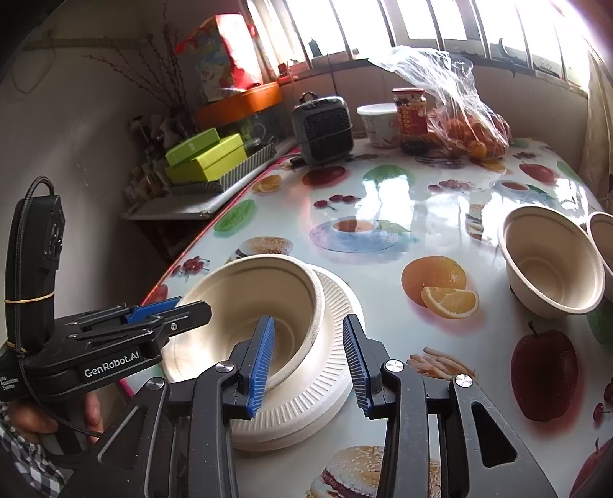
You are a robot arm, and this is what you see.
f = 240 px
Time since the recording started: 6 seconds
### For this image, determine the depth of pixel (x=148, y=225). Use a full sentence.
Measured from the camera, pixel (x=148, y=225) is 92.6 centimeters away.

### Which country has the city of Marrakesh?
Marrakesh is in Morocco.

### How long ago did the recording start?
6 seconds ago

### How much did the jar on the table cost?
The photo can't tell us what the jar cost.

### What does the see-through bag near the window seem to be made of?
It seems to be made of thin, clear plastic.

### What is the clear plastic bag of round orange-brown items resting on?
The patterned table

